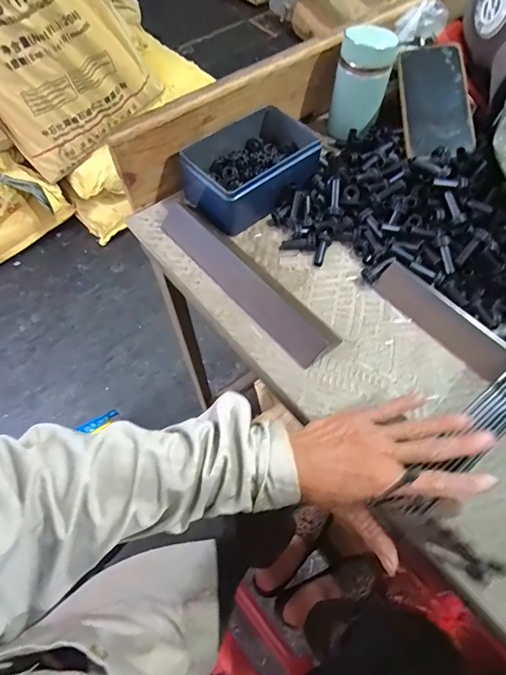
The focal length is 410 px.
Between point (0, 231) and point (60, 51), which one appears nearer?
point (60, 51)

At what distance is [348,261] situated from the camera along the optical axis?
463 millimetres

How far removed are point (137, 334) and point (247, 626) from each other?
0.894 m

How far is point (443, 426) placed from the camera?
33.2 centimetres

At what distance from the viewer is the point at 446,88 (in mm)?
508

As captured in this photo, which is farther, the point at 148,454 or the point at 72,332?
the point at 72,332

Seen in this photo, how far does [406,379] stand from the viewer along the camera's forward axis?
389 mm

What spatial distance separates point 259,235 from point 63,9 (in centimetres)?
113.1

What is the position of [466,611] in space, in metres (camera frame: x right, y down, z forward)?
(0.431, 0.554, 0.835)

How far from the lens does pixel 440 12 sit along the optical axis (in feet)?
1.827

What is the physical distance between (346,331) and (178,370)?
95.0 cm

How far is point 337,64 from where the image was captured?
527 millimetres

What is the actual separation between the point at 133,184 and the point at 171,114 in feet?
0.286

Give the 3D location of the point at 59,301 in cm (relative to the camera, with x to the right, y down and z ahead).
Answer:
(-68.5, -12.7, 146.4)

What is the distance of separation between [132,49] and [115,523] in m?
1.741

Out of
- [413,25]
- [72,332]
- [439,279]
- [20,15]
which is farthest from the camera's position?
[72,332]

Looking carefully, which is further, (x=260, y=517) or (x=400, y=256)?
(x=260, y=517)

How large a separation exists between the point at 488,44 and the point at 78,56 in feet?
3.706

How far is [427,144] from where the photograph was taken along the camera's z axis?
498 mm

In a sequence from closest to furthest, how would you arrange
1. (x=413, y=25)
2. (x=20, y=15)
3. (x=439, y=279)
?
1. (x=439, y=279)
2. (x=413, y=25)
3. (x=20, y=15)

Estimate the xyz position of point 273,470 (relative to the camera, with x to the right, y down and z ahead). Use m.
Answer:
(0.015, 0.100, 0.309)

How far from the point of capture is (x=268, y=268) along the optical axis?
457mm

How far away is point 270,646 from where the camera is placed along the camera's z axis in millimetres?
932
